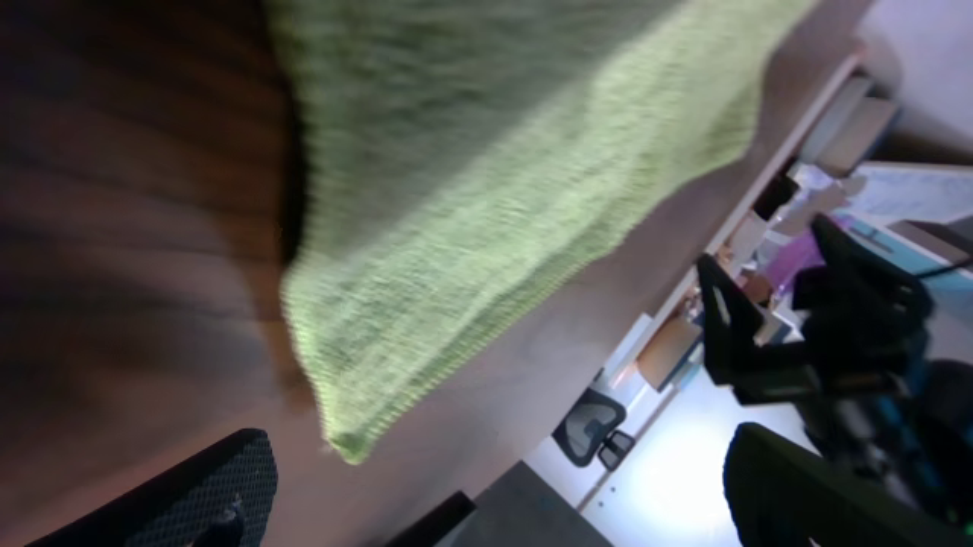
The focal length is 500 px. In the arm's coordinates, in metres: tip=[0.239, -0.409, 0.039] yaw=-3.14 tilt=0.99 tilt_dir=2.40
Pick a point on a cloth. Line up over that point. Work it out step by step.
Cloth: pixel (511, 119)
Where the gripper would land: (347, 317)
Error right in the picture ≈ 0.058 m
Error up in the picture ≈ 0.014 m
Picture right, in the arm's axes = (cos(yaw), sin(yaw)) = (cos(-3.14), sin(-3.14)) = (-1.000, -0.002)
Picture up, in the arm's axes = (-sin(yaw), cos(yaw)) = (0.002, -1.000)
Move = error right × picture right + error up × picture up = 0.058 × (-1.000, -0.002) + 0.014 × (0.002, -1.000) = (-0.058, -0.014) m
New position = tip + move = (0.239, -0.409) + (-0.058, -0.014) = (0.181, -0.423) m
Length of the move = √((-0.058)² + (-0.014)²) = 0.060 m
Lined up already (within 0.02 m)? 0.060 ≥ 0.02, so no
